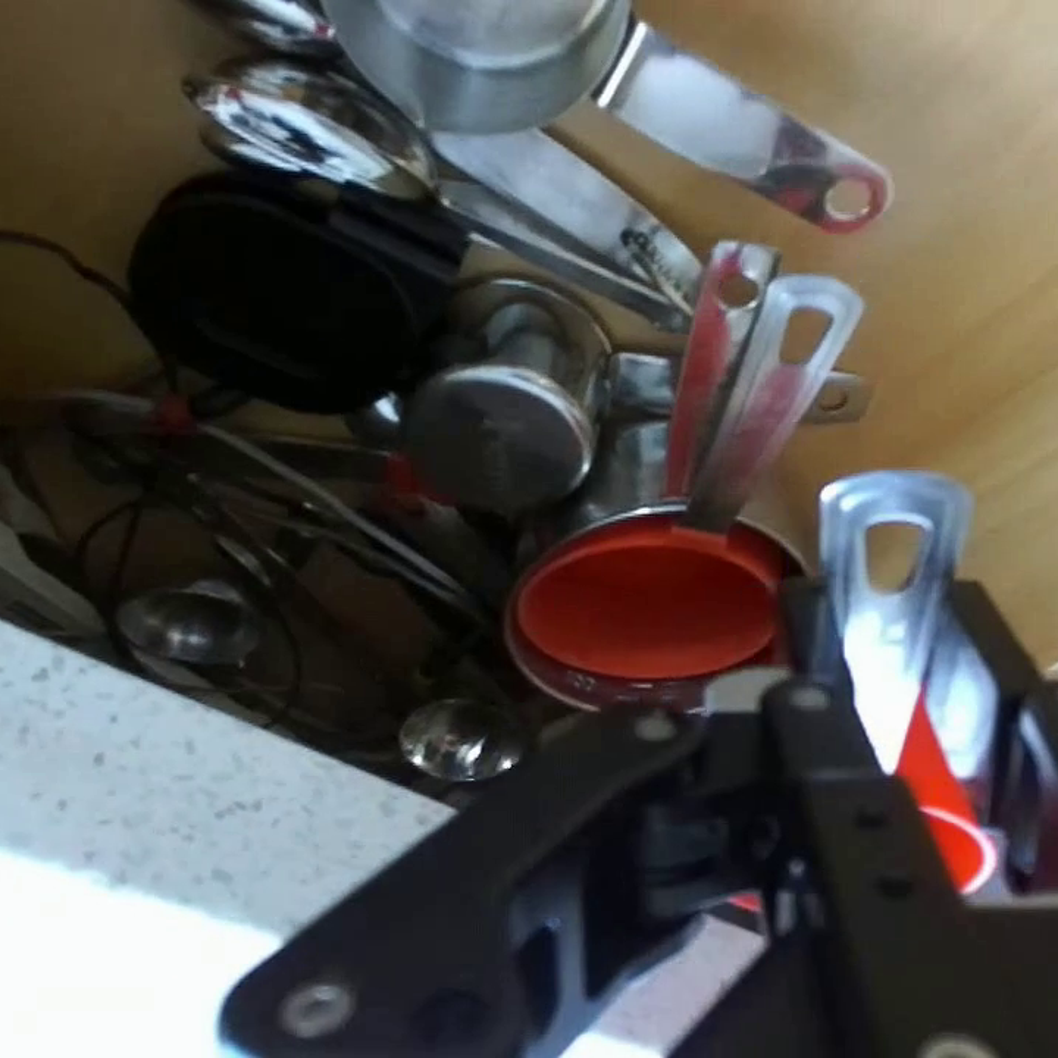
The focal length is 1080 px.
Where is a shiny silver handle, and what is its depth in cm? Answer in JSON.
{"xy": [667, 93], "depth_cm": 20.3}
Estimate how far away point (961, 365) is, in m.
0.283
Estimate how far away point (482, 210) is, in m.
0.241
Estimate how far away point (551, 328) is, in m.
0.266
